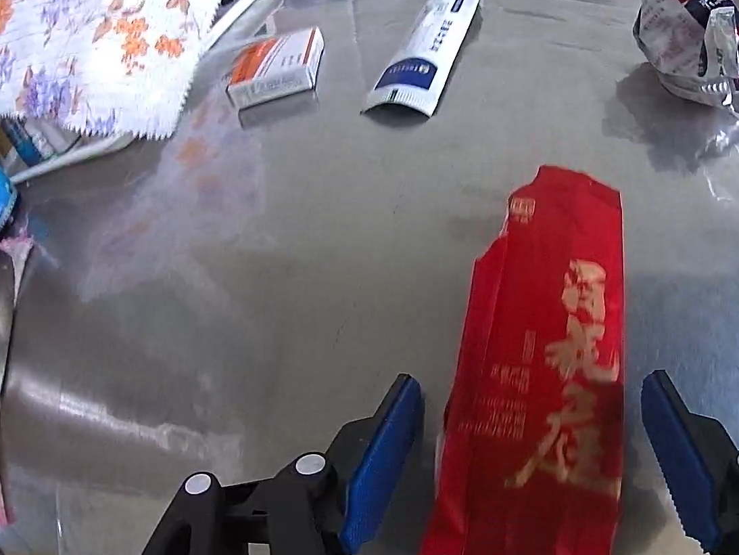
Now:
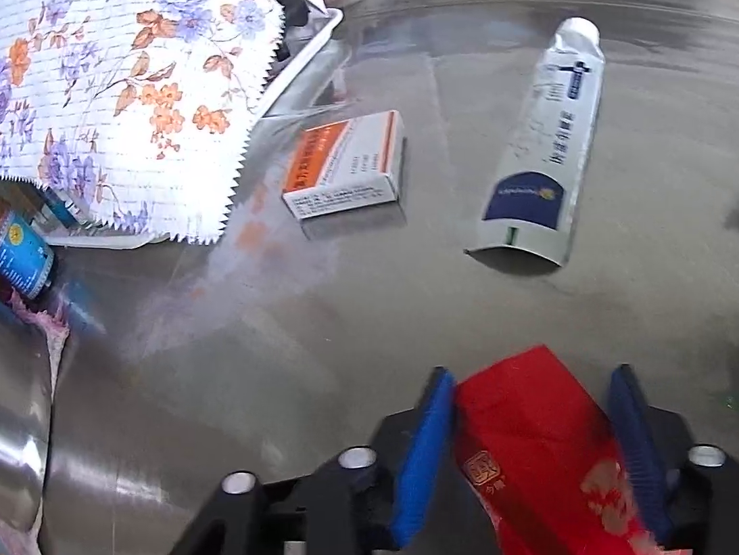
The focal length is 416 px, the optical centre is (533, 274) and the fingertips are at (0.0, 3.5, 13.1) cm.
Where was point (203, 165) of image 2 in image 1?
[162, 80]
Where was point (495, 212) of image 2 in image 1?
[384, 83]
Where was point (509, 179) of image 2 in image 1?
[397, 63]
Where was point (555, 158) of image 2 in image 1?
[433, 48]
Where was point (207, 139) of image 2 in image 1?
[166, 61]
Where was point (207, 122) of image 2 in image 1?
[166, 48]
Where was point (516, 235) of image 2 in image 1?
[397, 94]
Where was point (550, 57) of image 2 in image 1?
out of view
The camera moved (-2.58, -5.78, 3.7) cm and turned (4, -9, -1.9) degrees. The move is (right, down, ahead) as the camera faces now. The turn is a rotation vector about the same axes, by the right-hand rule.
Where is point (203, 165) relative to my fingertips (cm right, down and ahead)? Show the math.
Same point in image 1: (162, 80)
Lens distortion: too large to triangulate
Depth by eye ≈ 16.1 cm
Right of the camera ≈ -17.3 cm
Down from the camera ≈ -5.7 cm
Offset = (right, down, depth) − fingertips = (-17.3, -5.7, 16.1) − (0.0, 3.5, 13.1) = (-17.3, -9.2, 3.0) cm
Would closing now pinch that exact spot? no
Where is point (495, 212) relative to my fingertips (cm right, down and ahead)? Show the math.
Same point in image 1: (384, 83)
Lens distortion: too large to triangulate
Depth by eye ≈ 15.6 cm
Right of the camera = (x − centre x) × depth ÷ focal length = (495 − 533) × 15.6 ÷ 416 = -1.4 cm
Down from the camera = (y − centre y) × depth ÷ focal length = (212 − 274) × 15.6 ÷ 416 = -2.3 cm
Offset = (right, down, depth) − fingertips = (-1.4, -2.3, 15.6) − (0.0, 3.5, 13.1) = (-1.4, -5.8, 2.5) cm
Would closing now pinch that exact spot? no
